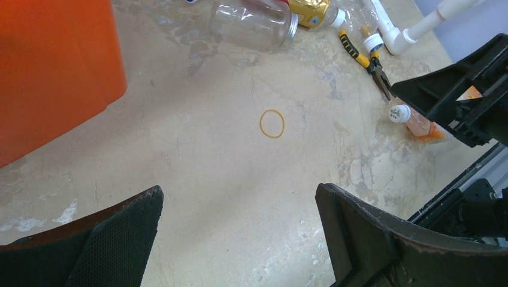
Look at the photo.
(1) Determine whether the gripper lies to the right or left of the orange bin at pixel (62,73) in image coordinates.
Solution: right
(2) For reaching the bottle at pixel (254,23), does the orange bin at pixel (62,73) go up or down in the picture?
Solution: up
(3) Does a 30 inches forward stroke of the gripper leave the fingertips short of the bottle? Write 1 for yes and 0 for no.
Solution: 0
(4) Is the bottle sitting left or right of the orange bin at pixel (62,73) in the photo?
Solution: right
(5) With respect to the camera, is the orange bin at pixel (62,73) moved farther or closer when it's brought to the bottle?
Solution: farther
